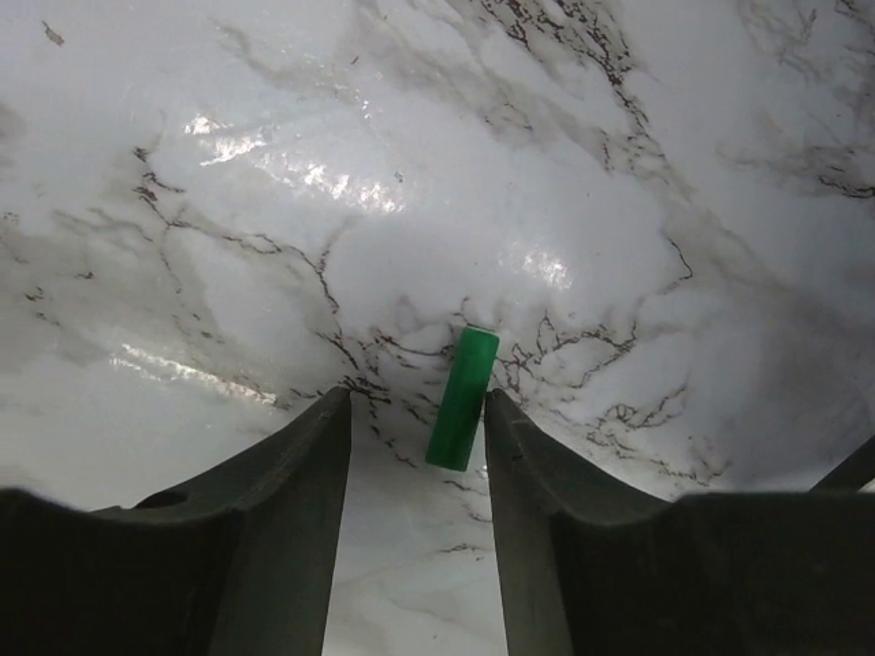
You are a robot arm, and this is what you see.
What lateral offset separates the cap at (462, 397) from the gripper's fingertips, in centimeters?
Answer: Right 1.2 cm
